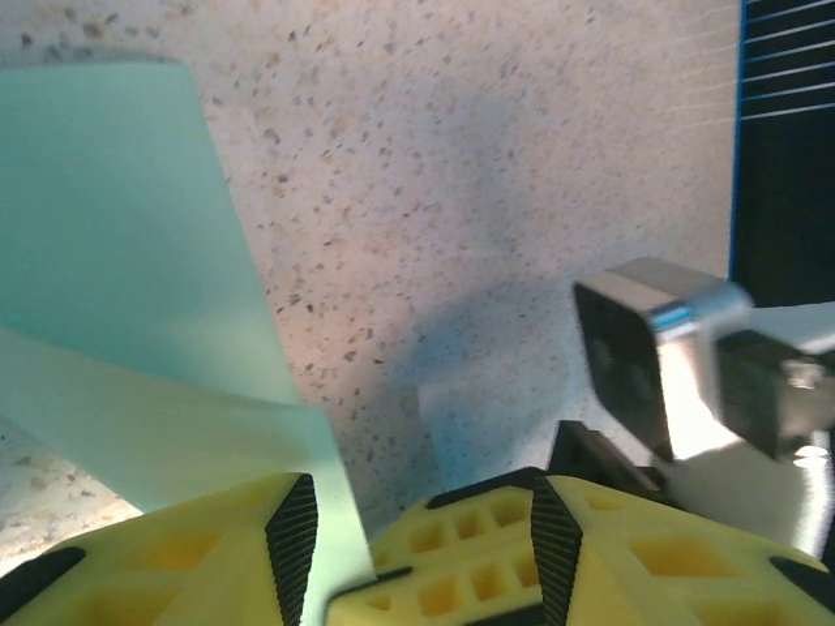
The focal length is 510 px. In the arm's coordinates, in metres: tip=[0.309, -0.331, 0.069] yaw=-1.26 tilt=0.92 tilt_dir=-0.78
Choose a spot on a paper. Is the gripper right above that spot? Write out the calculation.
Paper: pixel (118, 235)
Going straight down, the gripper lands at: (296, 447)
Gap right in the image ~ -0.031 m
Gap up in the image ~ 0.049 m
Image right, in the arm's axes = (cos(yaw), sin(yaw)) = (cos(-1.26), sin(-1.26)) = (0.306, -0.952)
Image up, in the arm's axes = (-sin(yaw), cos(yaw)) = (0.952, 0.306)
Move = gap right * image right + gap up * image up = -0.031 * (0.306, -0.952) + 0.049 * (0.952, 0.306) = (0.037, 0.045) m
Target = tip + move = (0.309, -0.331) + (0.037, 0.045) = (0.346, -0.286) m
Distance to move = sqrt(0.037**2 + 0.045**2) = 0.058 m
Lined up (within 0.02 m)? 0.058 >= 0.02, so no
